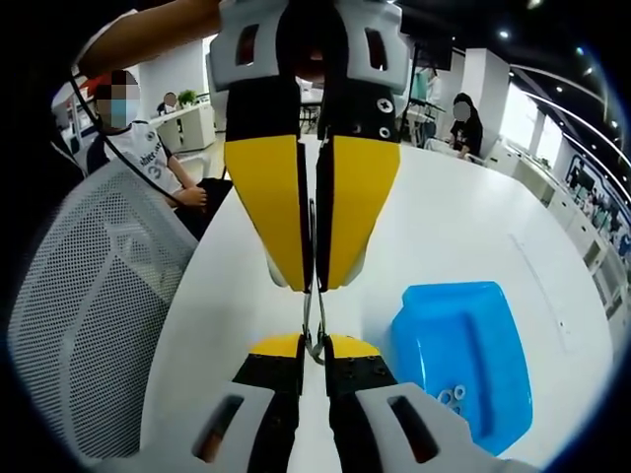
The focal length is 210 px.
Would you say pixel (451, 163) or the container seen at (463, 345) is farther from the camera? Answer in a sentence.
That's pixel (451, 163).
Looking at this photo, would you say pixel (411, 168) is nearer to the camera than pixel (212, 167)? Answer yes or no.
yes
the depth at pixel (485, 180)? No need to be exact. Tell me briefly.
508 millimetres, roughly.
how far away is pixel (411, 168) from the container seen at (463, 345)
No need to be exact. Tell me briefly.
Around 440 millimetres, point to point.
Say which is nearer to the lens: pixel (436, 393) or pixel (199, 303). Answer in a sentence.
Pixel (436, 393) sits closer.
How far from pixel (199, 303) is pixel (212, 167)? No need to be exact. Tell me briefly.
About 2471 millimetres apart.
In three-dimensional space, how far apart are pixel (436, 393) and pixel (451, 163)? No need to be exact. Tell me briefly.
About 685 millimetres, straight-line.
What is the depth value of pixel (245, 352)? No need to be exact. Tell me briefly.
Roughly 155 millimetres.
